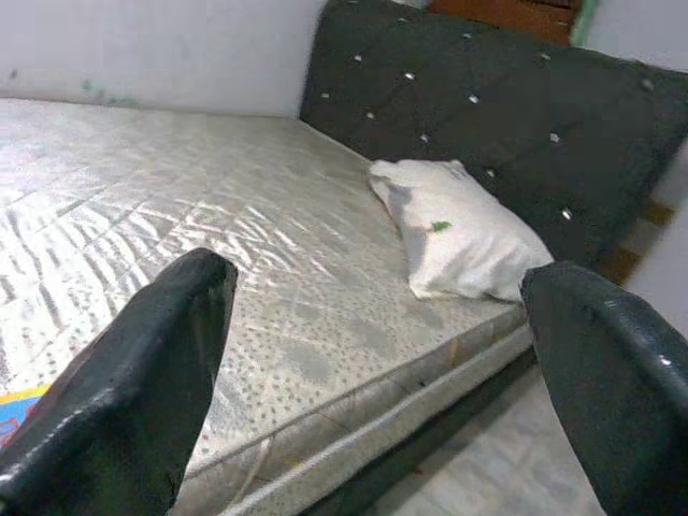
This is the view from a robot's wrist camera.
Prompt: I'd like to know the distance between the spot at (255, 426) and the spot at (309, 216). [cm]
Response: about 63.9 cm

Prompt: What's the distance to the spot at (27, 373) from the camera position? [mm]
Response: about 509 mm

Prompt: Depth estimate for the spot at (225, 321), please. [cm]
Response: about 9.5 cm

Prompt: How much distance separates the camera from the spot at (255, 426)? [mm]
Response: about 552 mm

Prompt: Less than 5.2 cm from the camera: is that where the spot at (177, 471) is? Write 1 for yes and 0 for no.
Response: 0

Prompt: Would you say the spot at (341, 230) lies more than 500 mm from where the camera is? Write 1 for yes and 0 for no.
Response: 1

